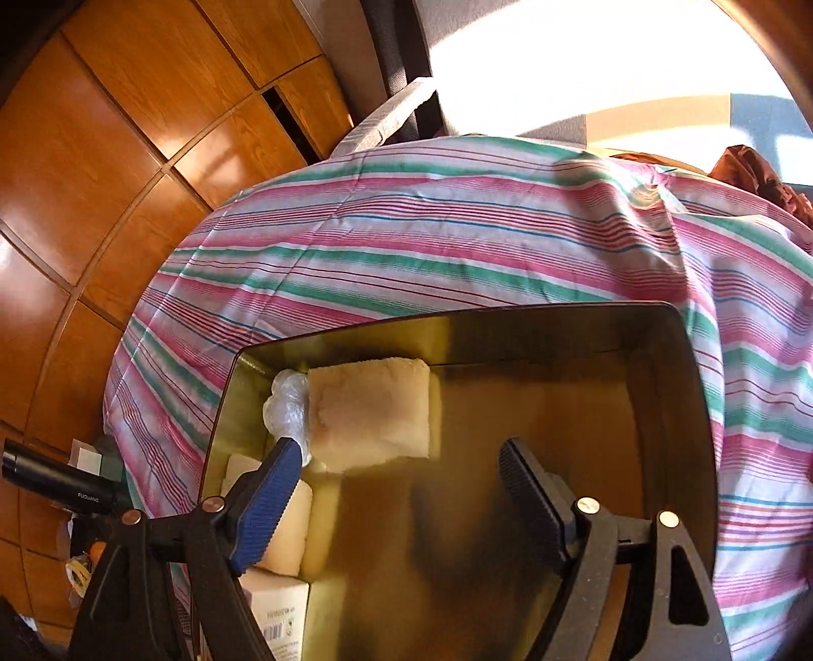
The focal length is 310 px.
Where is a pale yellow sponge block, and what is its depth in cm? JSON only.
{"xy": [371, 412], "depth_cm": 16.6}
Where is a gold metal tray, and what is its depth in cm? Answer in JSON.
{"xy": [508, 331], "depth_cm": 15.7}
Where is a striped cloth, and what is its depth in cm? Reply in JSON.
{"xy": [458, 219], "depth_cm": 25.3}
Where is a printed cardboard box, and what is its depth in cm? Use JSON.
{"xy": [280, 610], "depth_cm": 12.7}
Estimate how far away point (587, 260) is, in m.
0.191
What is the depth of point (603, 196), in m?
0.192
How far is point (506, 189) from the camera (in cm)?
25.0
